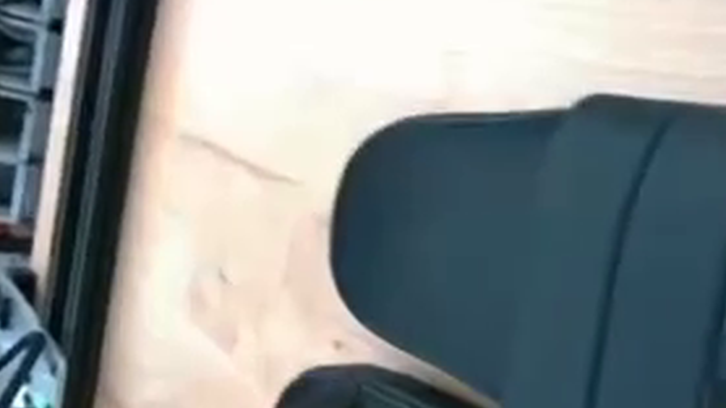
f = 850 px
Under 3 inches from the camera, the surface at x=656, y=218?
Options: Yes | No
No
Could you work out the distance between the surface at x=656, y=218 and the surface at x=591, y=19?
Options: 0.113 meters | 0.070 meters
0.113 meters
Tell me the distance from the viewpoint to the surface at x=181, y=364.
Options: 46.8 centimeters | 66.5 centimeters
46.8 centimeters
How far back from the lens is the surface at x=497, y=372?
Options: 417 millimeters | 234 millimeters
234 millimeters
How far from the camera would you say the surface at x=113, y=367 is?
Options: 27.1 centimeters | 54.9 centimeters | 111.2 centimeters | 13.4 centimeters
54.9 centimeters
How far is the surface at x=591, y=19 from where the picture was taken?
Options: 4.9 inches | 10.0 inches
10.0 inches
